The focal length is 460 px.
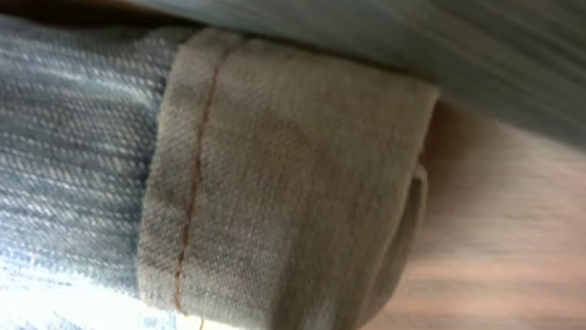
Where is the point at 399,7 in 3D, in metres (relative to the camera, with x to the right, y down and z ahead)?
(0.015, -0.021, 0.063)

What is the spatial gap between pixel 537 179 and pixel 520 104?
14 millimetres

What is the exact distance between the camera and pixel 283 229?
0.262 ft

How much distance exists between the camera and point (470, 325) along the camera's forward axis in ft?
0.322

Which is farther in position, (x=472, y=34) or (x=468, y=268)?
(x=468, y=268)

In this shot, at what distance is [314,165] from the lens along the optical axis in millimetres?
76

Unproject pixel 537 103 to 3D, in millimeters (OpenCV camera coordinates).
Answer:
(35, -9, 64)

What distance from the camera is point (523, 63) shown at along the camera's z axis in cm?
6.2

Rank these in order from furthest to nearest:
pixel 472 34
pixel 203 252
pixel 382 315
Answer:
pixel 382 315, pixel 203 252, pixel 472 34

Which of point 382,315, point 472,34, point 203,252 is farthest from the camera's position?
point 382,315

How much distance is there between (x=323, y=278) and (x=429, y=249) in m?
0.023

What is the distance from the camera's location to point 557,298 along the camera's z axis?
8.5cm

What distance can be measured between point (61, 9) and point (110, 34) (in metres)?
0.010

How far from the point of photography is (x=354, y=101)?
7.1 centimetres

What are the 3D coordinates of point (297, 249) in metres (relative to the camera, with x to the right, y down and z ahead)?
(0.001, 0.015, 0.080)

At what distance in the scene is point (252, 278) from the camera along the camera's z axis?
84mm

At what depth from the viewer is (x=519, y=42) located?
60 mm

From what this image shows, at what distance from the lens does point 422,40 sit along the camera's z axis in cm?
6.5

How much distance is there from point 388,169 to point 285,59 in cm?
2.4

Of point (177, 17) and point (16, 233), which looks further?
point (16, 233)

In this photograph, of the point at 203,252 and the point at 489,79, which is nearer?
the point at 489,79
